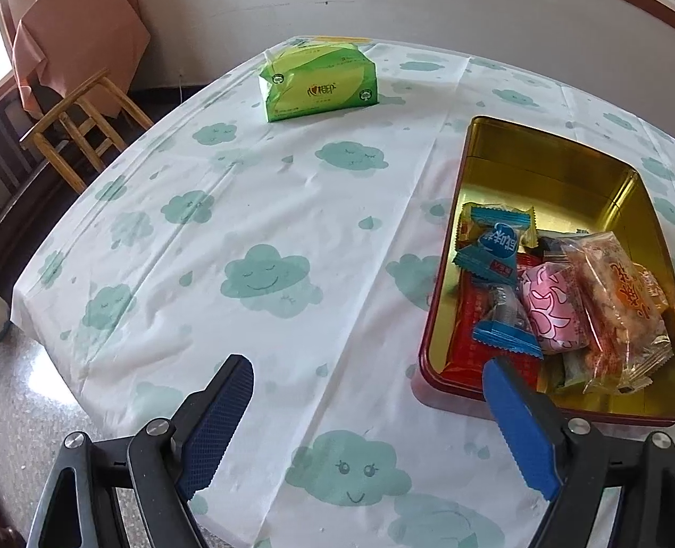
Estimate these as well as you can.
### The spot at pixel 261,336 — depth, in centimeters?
20.9 cm or so.

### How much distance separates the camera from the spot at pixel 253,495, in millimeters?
The spot at pixel 253,495 sits about 153 mm away.

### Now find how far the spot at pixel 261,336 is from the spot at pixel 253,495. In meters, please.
roughly 0.102 m

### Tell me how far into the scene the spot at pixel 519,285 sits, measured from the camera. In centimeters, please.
17.6 cm, roughly.

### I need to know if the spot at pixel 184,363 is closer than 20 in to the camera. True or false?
True.

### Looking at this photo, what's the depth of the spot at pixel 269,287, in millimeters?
I'd estimate 229 mm.

